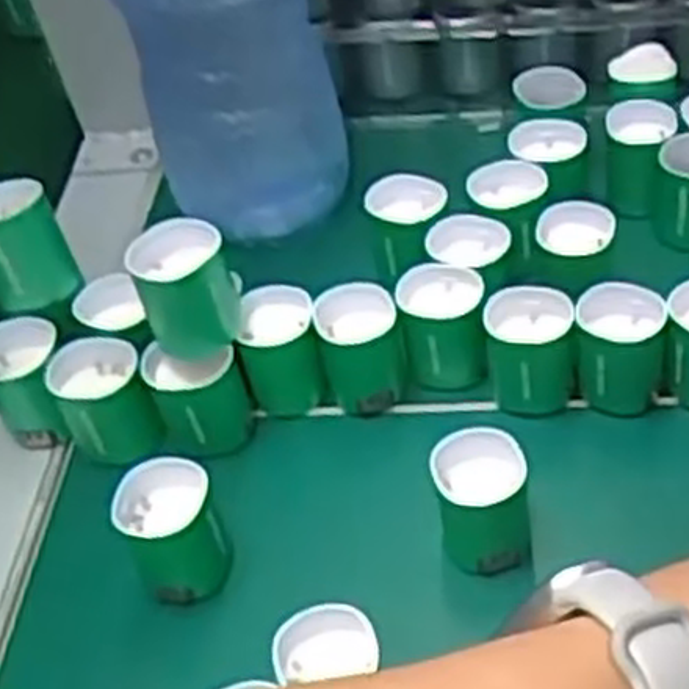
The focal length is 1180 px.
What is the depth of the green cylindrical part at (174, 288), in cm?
39.1
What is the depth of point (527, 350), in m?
0.395
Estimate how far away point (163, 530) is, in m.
0.356
